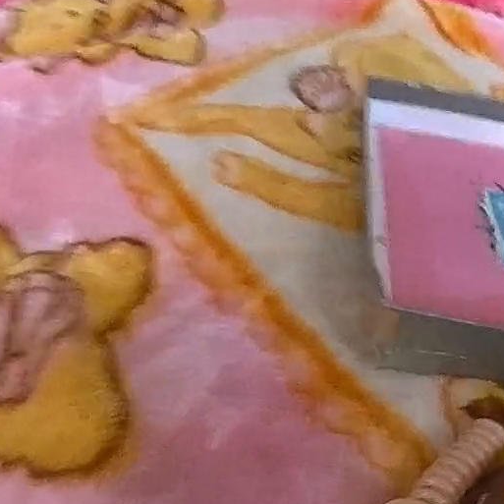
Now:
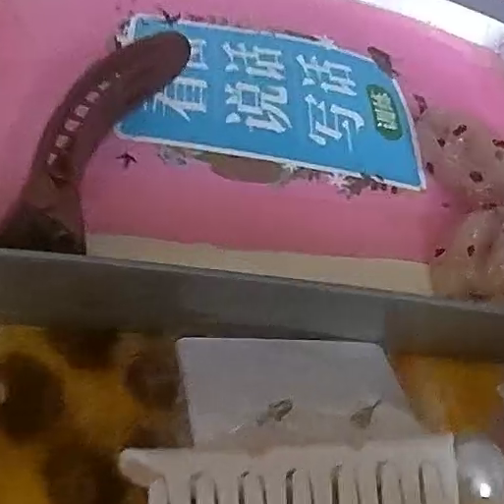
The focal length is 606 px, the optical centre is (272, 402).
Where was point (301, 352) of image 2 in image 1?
out of view
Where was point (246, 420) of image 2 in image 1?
out of view
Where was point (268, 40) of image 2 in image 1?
out of view
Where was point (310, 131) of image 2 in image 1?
out of view
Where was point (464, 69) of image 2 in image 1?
out of view
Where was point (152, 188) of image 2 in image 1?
out of view
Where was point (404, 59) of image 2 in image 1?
out of view
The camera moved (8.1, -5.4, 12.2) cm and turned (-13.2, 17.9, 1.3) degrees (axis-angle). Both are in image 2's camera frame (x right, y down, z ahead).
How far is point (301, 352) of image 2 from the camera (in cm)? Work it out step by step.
Same point in image 1: out of view, so can't triangulate
Depth by eye ≈ 16.8 cm
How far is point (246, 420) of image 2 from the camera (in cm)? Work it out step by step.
Same point in image 1: out of view, so can't triangulate
Depth by eye ≈ 14.7 cm
